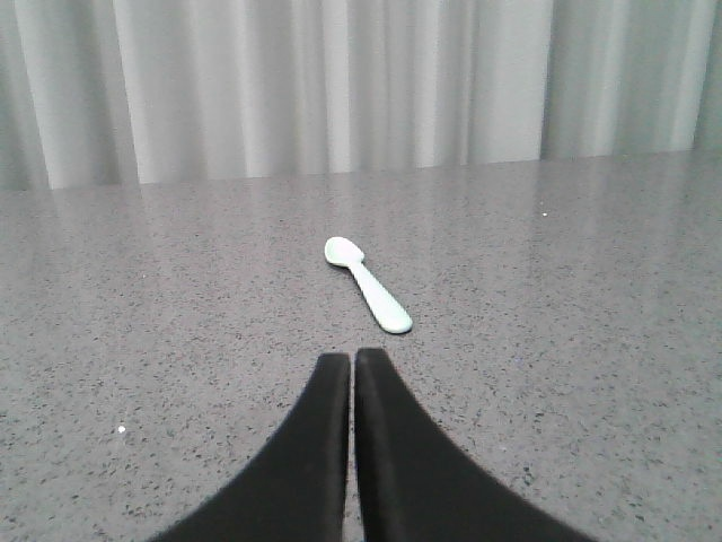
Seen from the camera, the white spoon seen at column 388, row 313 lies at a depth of 0.38 m.
